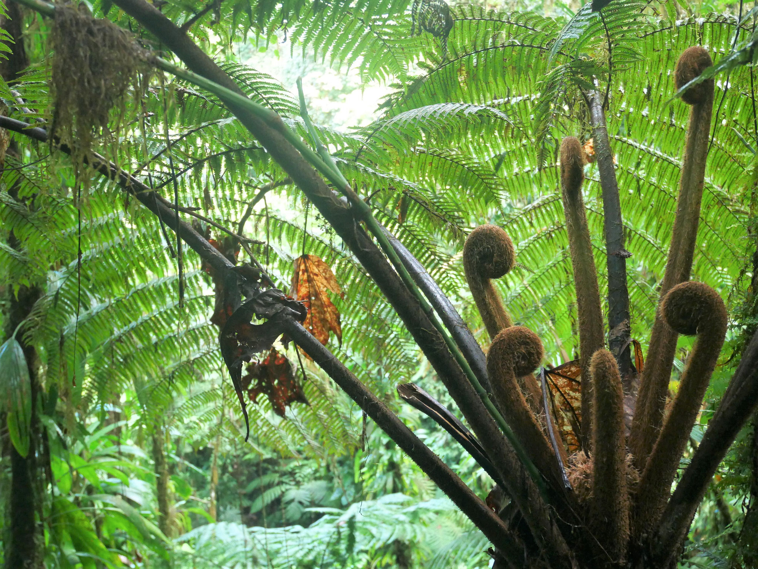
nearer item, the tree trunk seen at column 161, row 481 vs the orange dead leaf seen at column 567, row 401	The orange dead leaf.
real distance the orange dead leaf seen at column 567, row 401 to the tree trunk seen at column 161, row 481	276cm.
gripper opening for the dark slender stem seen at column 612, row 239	3cm.
